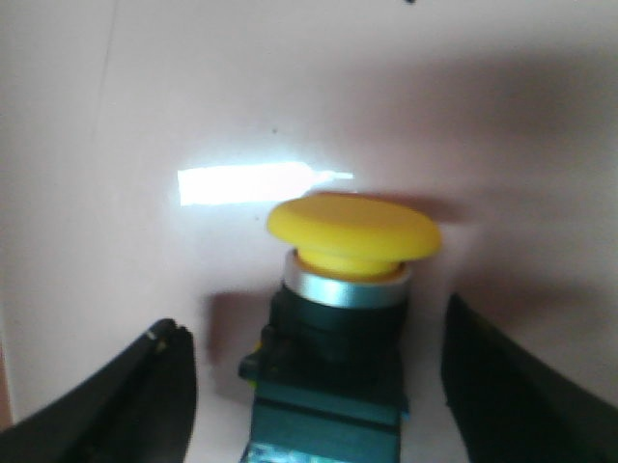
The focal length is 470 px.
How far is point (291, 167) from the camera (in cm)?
13.0
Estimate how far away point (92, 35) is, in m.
0.134
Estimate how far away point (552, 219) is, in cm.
12.1
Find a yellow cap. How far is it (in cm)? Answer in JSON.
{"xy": [349, 236], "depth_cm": 9.4}
